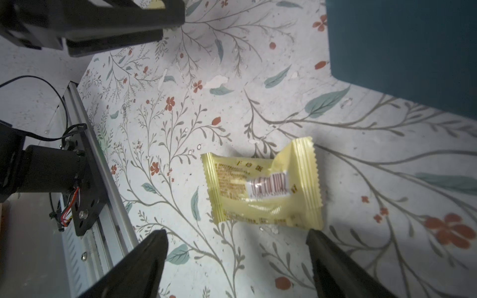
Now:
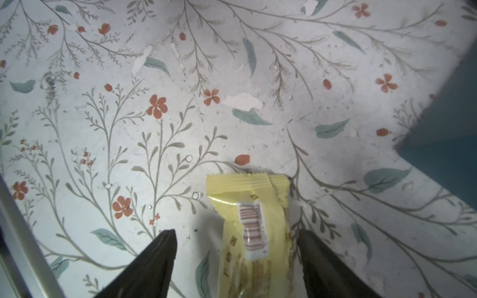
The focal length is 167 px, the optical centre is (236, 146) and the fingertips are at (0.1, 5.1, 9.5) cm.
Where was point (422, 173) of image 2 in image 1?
[361, 87]
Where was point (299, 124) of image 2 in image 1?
[253, 83]
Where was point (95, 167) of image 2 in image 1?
[142, 148]
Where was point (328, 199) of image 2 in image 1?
[276, 133]
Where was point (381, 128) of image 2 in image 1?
[319, 62]
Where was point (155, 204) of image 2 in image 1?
[170, 162]
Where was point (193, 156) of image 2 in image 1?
[188, 127]
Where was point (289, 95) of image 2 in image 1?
[245, 65]
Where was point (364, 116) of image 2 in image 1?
[303, 58]
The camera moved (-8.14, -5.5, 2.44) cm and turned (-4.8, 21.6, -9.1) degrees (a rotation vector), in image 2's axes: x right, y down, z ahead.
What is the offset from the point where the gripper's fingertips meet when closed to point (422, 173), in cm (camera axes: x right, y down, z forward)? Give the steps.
Match in image 1: (361, 87)
Lens distortion: small
Without the rotation = (361, 87) rotated by (4.8, -21.6, 9.1) degrees = (290, 96)
Disparity in x = 290 - 422 = -132 px
Pixels from centre = 290 - 236 = 54 px
Depth = (focal length * move right - pixels from centre * move ahead) / disparity = (167 * (-8.14) - 54 * 2.44) / (-132) = (-1359.38 - 131.76) / (-132) = -1491.14 / (-132) = 11.3 cm
Right of the camera = (x - centre x) * depth / focal length = (422 - 236) * 11.3 / 167 = 12.6 cm
Down from the camera = (y - centre y) * depth / focal length = (173 - 146) * 11.3 / 167 = 1.8 cm
Offset = (right, down, depth) - fingertips = (12.6, 1.8, 11.3) - (0.1, 5.1, 9.5) = (12.5, -3.3, 1.8) cm
Between the fingers? no
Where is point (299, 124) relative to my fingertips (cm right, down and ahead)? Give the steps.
Match in image 1: (253, 83)
Lens distortion: small
Without the rotation = (253, 83) rotated by (4.8, -21.6, 9.1) degrees = (200, 63)
Disparity in x = 200 - 299 = -99 px
Pixels from centre = 200 - 236 = -36 px
Depth = (focal length * move right - pixels from centre * move ahead) / disparity = (167 * (-8.14) - (-36) * 2.44) / (-99) = (-1359.38 - (-87.84)) / (-99) = -1271.54 / (-99) = 12.8 cm
Right of the camera = (x - centre x) * depth / focal length = (299 - 236) * 12.8 / 167 = 4.8 cm
Down from the camera = (y - centre y) * depth / focal length = (124 - 146) * 12.8 / 167 = -1.7 cm
Offset = (right, down, depth) - fingertips = (4.8, -1.7, 12.8) - (0.1, 5.1, 9.5) = (4.7, -6.8, 3.3) cm
Between the fingers? no
